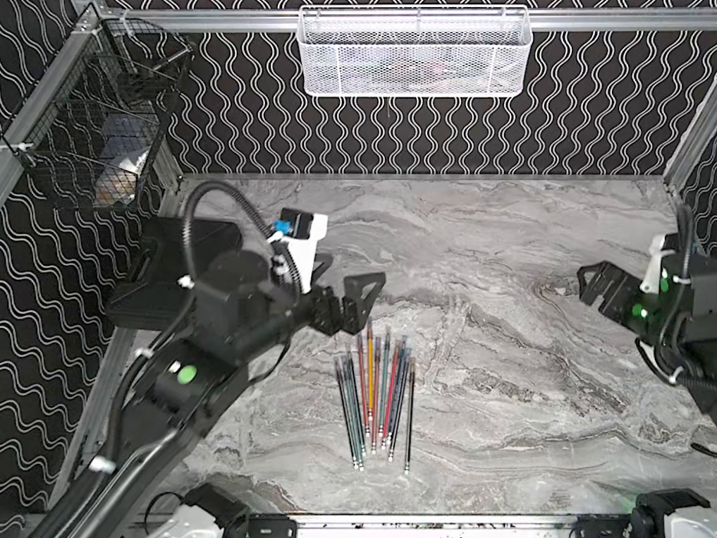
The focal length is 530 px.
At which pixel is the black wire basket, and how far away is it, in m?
(94, 139), 0.954 m
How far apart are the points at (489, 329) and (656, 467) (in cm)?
34.1
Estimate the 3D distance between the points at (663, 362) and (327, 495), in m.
0.53
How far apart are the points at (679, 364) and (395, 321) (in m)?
0.53
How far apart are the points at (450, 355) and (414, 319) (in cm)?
9.8
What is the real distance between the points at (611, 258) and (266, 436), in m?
0.76
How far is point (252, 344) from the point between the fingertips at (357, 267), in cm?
18.8
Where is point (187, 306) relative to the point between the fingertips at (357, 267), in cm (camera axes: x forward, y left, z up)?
-17.7, 15.4, -2.7
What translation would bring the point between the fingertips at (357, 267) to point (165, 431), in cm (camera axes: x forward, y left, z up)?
-23.2, 15.1, -12.9
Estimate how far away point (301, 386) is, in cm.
91.6
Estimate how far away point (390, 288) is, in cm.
105.2
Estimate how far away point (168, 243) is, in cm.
103.6
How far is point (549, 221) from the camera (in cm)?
115.2
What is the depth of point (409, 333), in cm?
97.9
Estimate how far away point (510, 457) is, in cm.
84.2
